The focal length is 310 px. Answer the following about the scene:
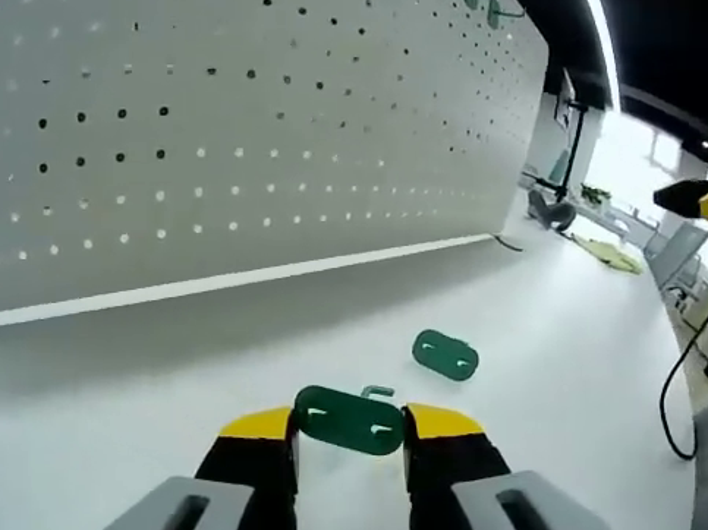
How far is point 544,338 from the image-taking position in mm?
248

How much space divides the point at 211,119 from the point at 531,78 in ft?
1.51

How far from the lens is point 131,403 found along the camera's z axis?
114 mm

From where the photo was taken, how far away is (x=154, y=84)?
0.12 metres

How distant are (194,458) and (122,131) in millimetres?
173

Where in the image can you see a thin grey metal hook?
[375,391]

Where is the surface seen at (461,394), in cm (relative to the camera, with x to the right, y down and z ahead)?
(6.7, 8.1, 17.5)

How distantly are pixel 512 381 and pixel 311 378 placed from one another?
142 millimetres

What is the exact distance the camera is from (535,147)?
4.17 metres

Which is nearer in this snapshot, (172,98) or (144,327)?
(172,98)

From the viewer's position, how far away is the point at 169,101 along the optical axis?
5.33 inches

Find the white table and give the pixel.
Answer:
(88, 388)

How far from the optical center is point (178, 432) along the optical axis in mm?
111

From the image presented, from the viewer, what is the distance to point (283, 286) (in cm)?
24.2

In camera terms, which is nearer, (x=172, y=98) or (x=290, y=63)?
(x=172, y=98)

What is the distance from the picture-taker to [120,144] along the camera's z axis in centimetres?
12.9

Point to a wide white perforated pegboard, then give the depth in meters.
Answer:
[220,110], 0.159 meters

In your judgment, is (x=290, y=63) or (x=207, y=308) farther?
(x=207, y=308)

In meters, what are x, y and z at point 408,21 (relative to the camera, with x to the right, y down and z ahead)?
(0.047, -0.205, 0.199)

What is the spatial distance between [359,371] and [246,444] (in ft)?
0.36

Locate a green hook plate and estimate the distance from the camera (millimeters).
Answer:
(348,419), 107 millimeters
